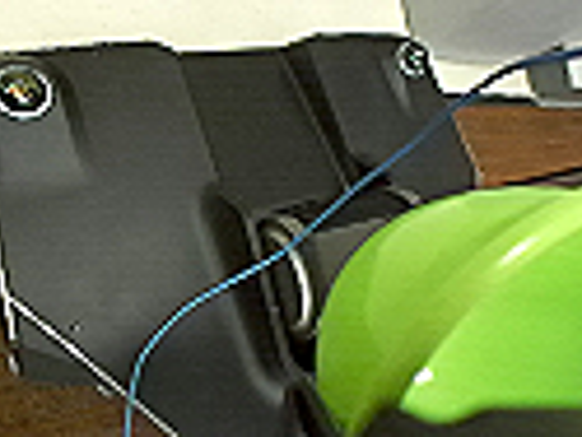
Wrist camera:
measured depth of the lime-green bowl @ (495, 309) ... 16.2 cm
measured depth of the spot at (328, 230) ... 38.0 cm
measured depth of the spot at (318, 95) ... 59.4 cm
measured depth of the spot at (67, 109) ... 41.8 cm
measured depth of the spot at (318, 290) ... 38.0 cm
